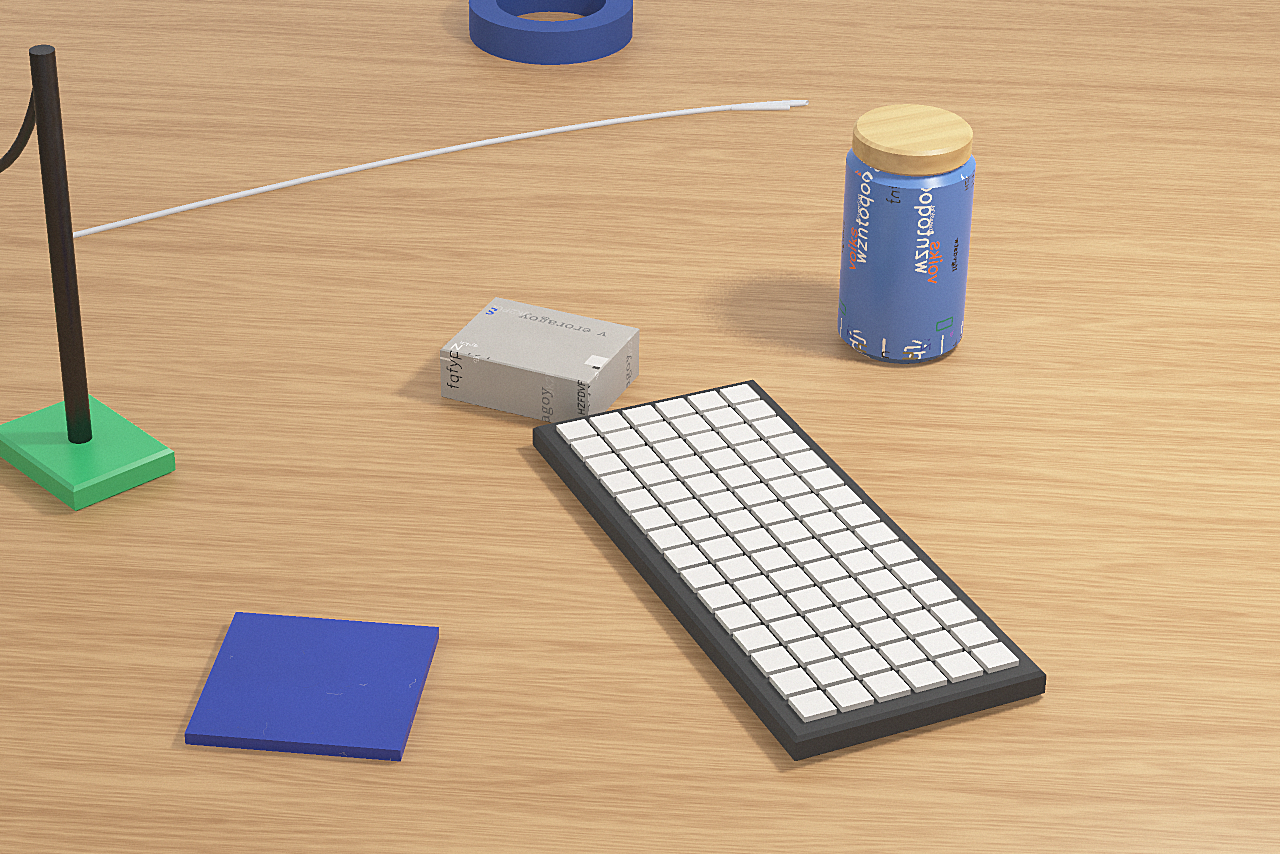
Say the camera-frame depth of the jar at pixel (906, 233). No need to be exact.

Roughly 1.6 metres.

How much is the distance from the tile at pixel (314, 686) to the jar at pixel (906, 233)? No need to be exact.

Roughly 0.4 metres.

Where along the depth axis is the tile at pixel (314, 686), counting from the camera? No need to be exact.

Roughly 1.3 metres.

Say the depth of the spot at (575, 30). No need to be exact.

Roughly 2.0 metres.

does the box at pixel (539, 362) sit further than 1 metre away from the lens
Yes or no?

Yes.

